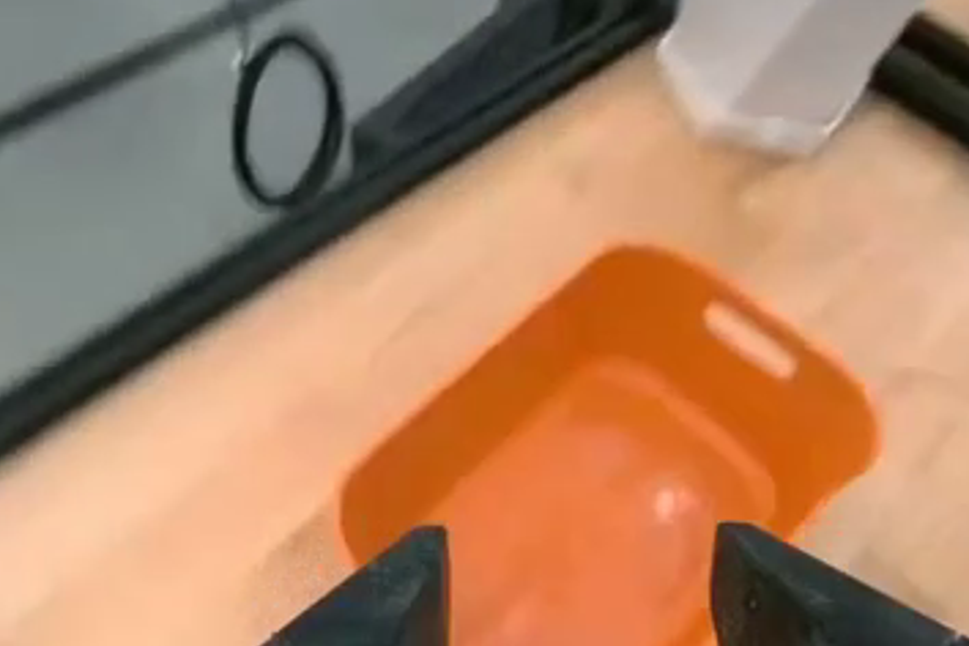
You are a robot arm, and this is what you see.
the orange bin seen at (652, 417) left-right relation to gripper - right
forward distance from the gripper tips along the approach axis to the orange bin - 31.2 cm
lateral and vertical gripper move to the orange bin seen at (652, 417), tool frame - 6.1 cm right and 9.7 cm down
